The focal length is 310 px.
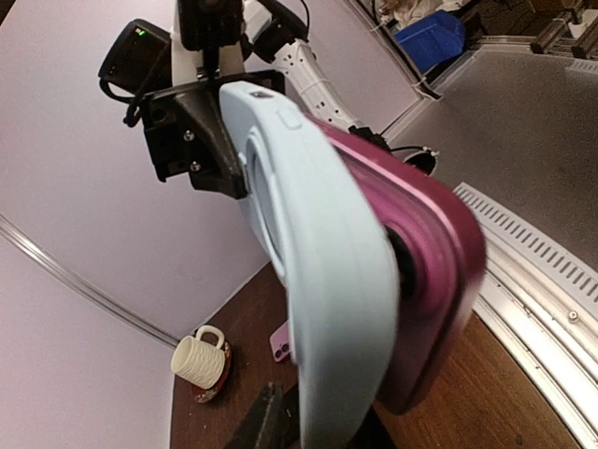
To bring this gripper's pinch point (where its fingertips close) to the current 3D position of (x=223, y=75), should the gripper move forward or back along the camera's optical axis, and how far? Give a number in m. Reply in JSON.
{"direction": "forward", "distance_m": 0.095}

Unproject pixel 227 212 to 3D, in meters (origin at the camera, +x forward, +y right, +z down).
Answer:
(0.760, -0.199, -0.053)

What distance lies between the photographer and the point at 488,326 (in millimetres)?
305

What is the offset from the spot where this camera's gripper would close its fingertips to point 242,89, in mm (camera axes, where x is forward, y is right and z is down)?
(24, -28, -112)

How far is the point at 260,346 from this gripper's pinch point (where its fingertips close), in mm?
529

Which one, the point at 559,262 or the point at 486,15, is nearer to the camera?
the point at 559,262

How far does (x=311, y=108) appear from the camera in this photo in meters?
0.49

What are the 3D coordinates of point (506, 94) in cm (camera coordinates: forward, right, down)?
(49.1, 39.0, -27.4)

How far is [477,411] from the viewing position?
25.4cm

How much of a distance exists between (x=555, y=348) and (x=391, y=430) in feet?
0.66

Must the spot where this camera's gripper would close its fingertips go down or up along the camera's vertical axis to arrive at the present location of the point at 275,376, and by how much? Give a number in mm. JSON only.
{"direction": "down", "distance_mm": 192}

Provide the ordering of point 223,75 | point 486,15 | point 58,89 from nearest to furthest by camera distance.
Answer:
point 223,75
point 58,89
point 486,15

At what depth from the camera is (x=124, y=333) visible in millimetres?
786

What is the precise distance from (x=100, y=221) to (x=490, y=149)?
2.901 ft

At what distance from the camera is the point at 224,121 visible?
0.485 feet

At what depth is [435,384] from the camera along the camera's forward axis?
1.011 feet

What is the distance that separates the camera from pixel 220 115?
154 millimetres

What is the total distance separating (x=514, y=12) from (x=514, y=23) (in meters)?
0.31

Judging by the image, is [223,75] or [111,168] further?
[111,168]

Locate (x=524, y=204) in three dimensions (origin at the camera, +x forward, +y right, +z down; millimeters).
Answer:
(351, 290, -40)

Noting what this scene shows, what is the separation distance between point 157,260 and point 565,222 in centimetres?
87.5

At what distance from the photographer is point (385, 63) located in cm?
66.0

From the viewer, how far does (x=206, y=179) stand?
178 mm

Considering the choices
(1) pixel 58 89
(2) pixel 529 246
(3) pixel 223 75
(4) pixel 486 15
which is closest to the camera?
(3) pixel 223 75

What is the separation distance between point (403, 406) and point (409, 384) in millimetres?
10

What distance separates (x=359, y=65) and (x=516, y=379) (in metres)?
0.68
